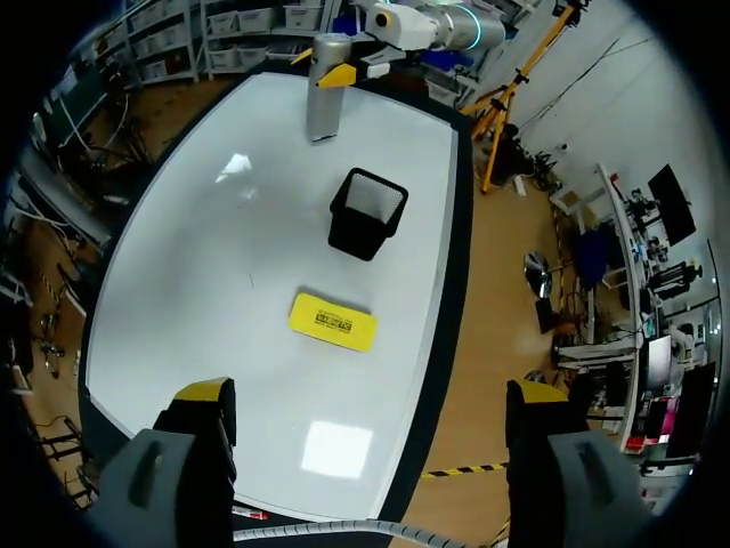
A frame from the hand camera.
Prompt: Assuming the eraser stays put, should the probe be carried down or up in the picture to reach it?
Response: Down

Prompt: Is the eraser less than 0.12 m in width? Reply YES or NO.
Response: YES

